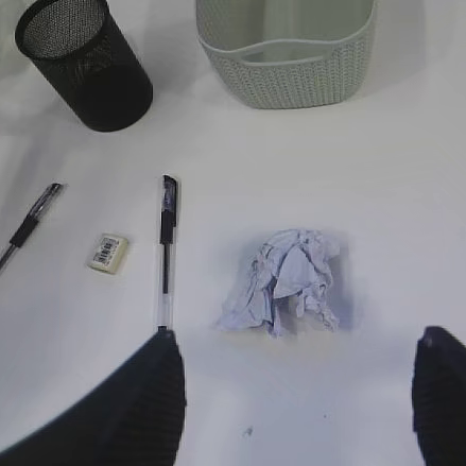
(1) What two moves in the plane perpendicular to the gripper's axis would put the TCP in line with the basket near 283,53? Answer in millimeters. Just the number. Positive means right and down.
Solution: [-2, -33]
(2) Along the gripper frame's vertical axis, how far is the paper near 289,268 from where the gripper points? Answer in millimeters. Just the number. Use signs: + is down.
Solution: 110
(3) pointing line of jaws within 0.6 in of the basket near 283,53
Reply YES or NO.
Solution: NO
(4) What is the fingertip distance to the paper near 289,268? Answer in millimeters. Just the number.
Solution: 268
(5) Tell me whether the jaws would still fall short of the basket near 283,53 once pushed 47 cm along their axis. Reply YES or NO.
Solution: NO
